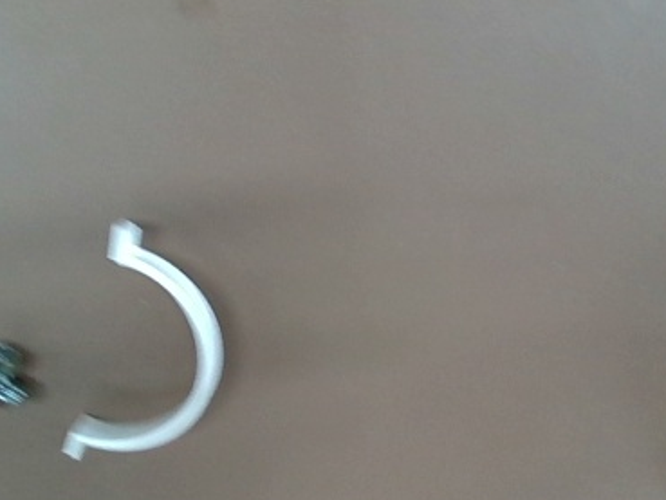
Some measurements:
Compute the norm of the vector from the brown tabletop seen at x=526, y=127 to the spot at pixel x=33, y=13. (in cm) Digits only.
34.0
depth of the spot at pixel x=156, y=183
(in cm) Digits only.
50.5
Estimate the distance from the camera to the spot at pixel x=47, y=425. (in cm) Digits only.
56.1
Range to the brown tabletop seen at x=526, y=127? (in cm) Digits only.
47.5
